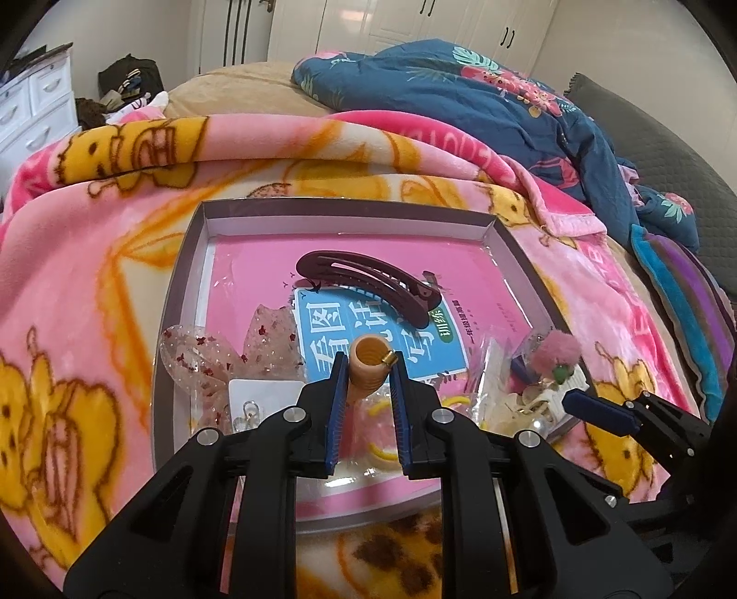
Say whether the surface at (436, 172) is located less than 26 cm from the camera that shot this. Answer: no
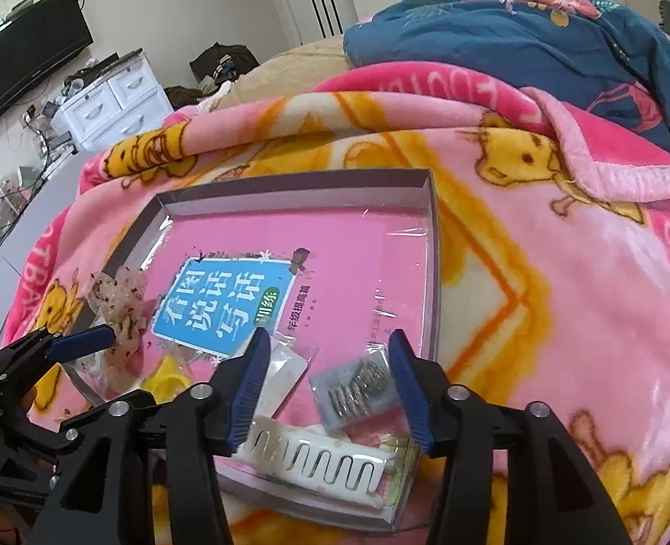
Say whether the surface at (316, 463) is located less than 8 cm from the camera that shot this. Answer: no
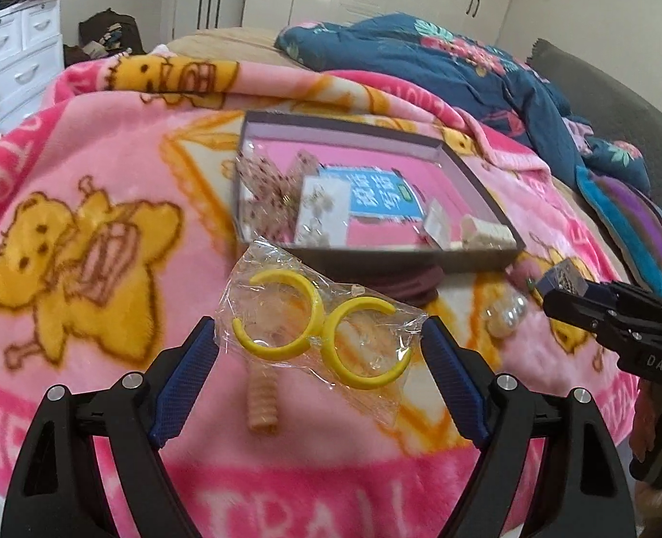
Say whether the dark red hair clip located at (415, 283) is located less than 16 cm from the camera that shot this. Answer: no
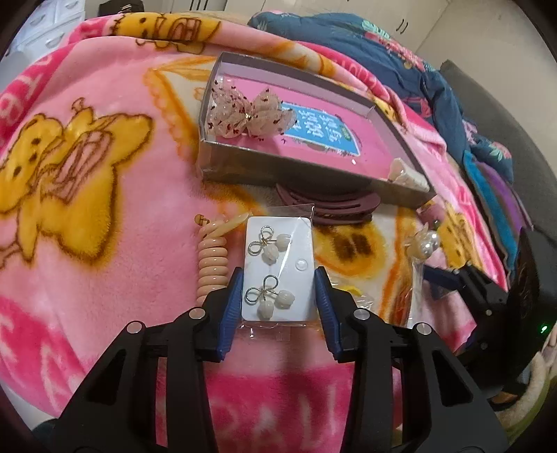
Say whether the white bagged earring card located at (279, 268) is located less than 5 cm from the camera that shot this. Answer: no
